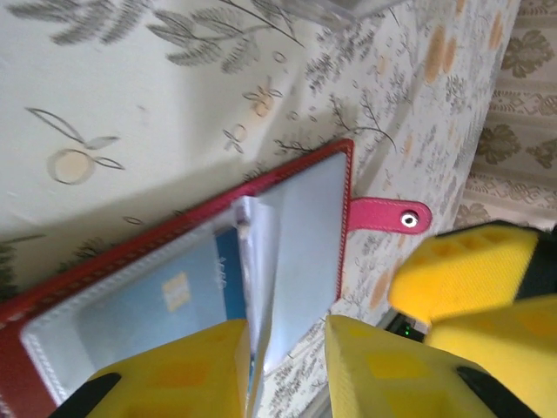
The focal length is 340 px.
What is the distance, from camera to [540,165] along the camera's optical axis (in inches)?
21.59

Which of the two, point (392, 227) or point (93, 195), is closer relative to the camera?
point (93, 195)

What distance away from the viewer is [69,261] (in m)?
0.080

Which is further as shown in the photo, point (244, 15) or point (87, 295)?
point (244, 15)

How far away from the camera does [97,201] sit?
0.082m

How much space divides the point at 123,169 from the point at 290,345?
0.130 metres

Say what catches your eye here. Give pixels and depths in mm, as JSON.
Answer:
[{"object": "greyish inner leaf", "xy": [254, 261], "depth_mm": 128}]

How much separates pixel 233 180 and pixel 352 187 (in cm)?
10.0

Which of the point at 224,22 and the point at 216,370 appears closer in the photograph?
the point at 216,370

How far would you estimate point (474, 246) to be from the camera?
14.0cm

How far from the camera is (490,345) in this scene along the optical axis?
0.308 ft

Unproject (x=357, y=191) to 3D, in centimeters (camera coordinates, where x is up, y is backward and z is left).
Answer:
(1.1, -20.6, -4.6)

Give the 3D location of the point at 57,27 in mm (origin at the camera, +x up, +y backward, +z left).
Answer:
(35, -65, 43)

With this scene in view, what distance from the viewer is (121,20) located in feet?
0.242

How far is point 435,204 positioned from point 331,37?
328 millimetres

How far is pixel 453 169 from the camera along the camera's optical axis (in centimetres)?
43.9

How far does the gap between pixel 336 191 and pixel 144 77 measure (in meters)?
0.105

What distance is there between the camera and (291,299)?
16.1 centimetres
